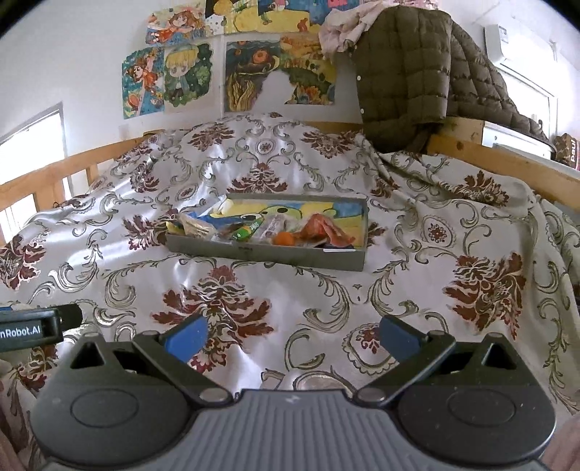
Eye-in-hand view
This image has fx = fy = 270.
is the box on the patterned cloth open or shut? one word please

open

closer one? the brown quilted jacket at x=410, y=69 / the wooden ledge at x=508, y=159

wooden ledge

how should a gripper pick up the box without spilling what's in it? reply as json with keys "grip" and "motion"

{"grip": "hold it firmly by the rim or side walls", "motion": "lift slowly and keep it level"}

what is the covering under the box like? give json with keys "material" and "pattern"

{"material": "fabric", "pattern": "brown floral motifs and swirls on a pale background"}

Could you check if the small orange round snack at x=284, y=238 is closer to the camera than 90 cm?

yes

